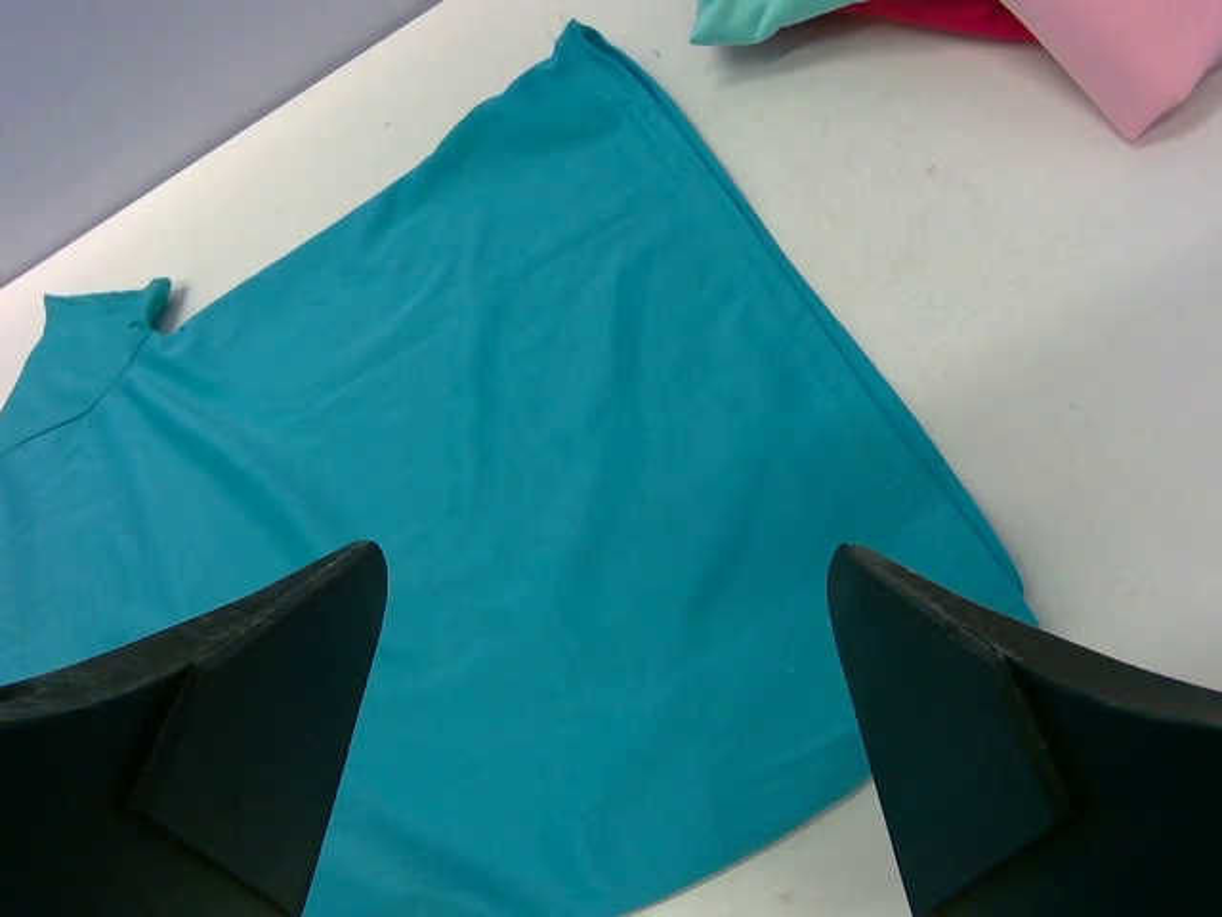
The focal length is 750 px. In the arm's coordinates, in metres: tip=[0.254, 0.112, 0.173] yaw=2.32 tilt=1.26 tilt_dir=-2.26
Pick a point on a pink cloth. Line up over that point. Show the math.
Pink cloth: at (1138, 56)
Going straight down, the gripper lands at: (767, 647)
Gap right in the picture ~ 0.173 m
Gap up in the picture ~ 0.224 m
Picture right, in the arm's axes = (cos(yaw), sin(yaw)) = (cos(2.32), sin(2.32)) = (-0.681, 0.732)
Picture up, in the arm's axes = (-sin(yaw), cos(yaw)) = (-0.732, -0.681)
Move = gap right * picture right + gap up * picture up = 0.173 * (-0.681, 0.732) + 0.224 * (-0.732, -0.681) = (-0.282, -0.026) m
Goal = tip + move = (0.254, 0.112) + (-0.282, -0.026) = (-0.028, 0.086) m
Distance to move = sqrt((-0.282)**2 + (-0.026)**2) = 0.283 m
Lined up to begin with (within 0.02 m)? 0.283 >= 0.02, so no
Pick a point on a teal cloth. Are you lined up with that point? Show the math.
Teal cloth: at (548, 373)
Going straight down, the gripper lands at: (767, 647)
Gap right in the picture ~ -0.102 m
Gap up in the picture ~ 0.143 m
Picture right, in the arm's axes = (cos(yaw), sin(yaw)) = (cos(2.32), sin(2.32)) = (-0.681, 0.732)
Picture up, in the arm's axes = (-sin(yaw), cos(yaw)) = (-0.732, -0.681)
Move = gap right * picture right + gap up * picture up = -0.102 * (-0.681, 0.732) + 0.143 * (-0.732, -0.681) = (-0.035, -0.172) m
Goal = tip + move = (0.254, 0.112) + (-0.035, -0.172) = (0.219, -0.060) m
Distance to move = sqrt((-0.035)**2 + (-0.172)**2) = 0.176 m
Lined up (within 0.02 m)? 0.176 >= 0.02, so no
